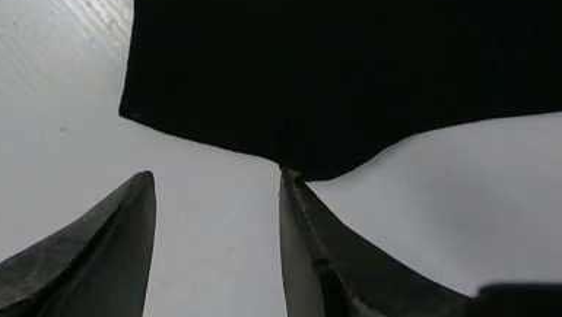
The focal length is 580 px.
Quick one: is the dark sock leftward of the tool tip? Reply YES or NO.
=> NO
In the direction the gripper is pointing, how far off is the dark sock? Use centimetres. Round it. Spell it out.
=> twelve centimetres
